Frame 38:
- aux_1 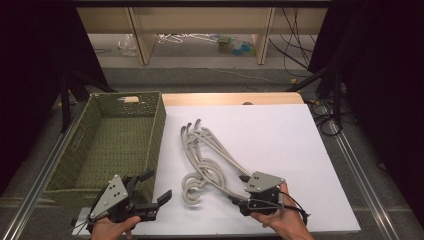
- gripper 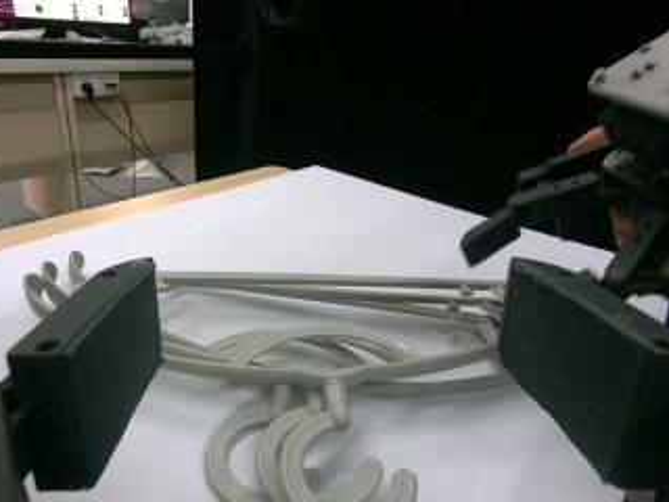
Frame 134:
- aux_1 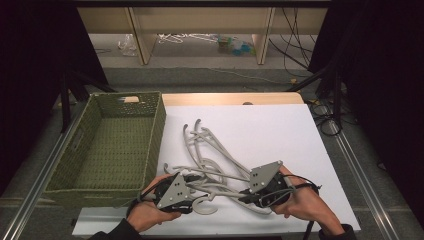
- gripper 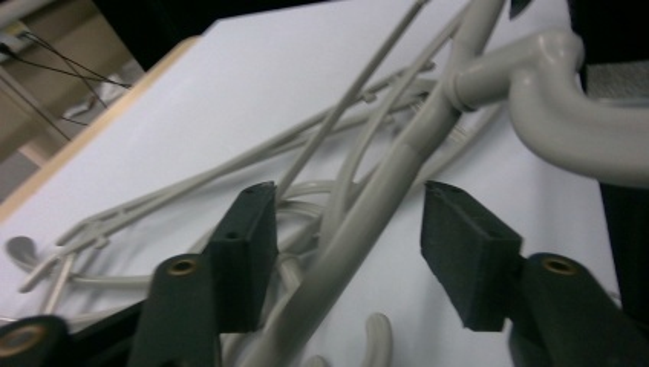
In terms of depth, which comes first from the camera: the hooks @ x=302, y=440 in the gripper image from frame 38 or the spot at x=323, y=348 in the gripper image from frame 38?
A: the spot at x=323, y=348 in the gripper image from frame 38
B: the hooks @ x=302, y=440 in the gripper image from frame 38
B: the hooks @ x=302, y=440 in the gripper image from frame 38
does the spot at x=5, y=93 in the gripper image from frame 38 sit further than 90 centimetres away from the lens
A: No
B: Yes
B: Yes
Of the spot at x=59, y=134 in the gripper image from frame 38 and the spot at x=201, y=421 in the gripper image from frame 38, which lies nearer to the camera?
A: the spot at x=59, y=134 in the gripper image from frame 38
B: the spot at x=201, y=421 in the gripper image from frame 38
B: the spot at x=201, y=421 in the gripper image from frame 38
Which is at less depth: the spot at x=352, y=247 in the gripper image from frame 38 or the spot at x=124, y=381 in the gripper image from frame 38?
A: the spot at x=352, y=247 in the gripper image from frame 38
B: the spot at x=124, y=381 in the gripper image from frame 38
B: the spot at x=124, y=381 in the gripper image from frame 38
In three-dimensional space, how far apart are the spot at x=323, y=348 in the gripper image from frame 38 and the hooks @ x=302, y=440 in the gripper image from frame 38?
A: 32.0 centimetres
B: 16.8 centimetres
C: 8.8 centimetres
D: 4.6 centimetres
C: 8.8 centimetres
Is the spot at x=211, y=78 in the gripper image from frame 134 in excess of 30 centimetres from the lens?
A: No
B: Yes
B: Yes
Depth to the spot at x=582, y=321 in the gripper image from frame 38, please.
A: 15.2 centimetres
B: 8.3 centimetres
B: 8.3 centimetres
